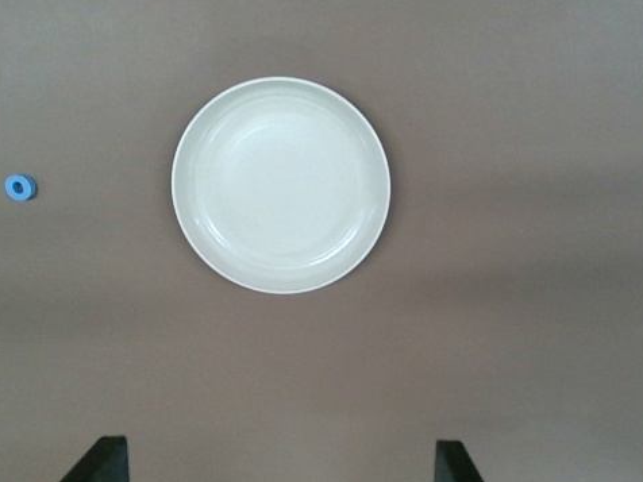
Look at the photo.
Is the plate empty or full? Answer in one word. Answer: Empty
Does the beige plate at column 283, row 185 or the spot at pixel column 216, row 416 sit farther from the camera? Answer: the spot at pixel column 216, row 416
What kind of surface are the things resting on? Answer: They are resting on a plain, smooth, brownish-grey surface.
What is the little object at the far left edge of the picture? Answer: It is a small blue cylinder-shaped piece with a hole in its end.
